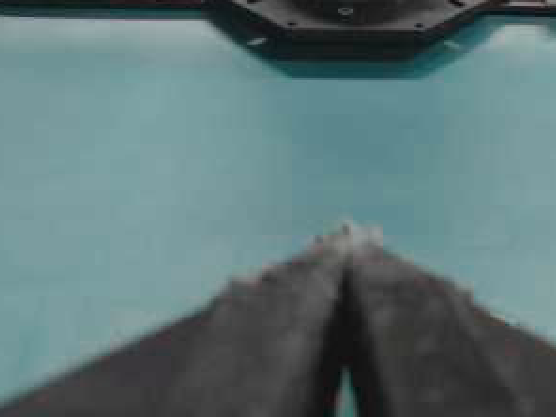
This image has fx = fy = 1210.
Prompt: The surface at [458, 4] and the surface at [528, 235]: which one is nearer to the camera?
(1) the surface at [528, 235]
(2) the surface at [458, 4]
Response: (1) the surface at [528, 235]

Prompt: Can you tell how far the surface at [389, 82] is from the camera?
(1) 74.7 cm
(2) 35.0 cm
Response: (1) 74.7 cm

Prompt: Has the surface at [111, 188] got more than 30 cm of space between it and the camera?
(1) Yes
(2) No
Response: (1) Yes

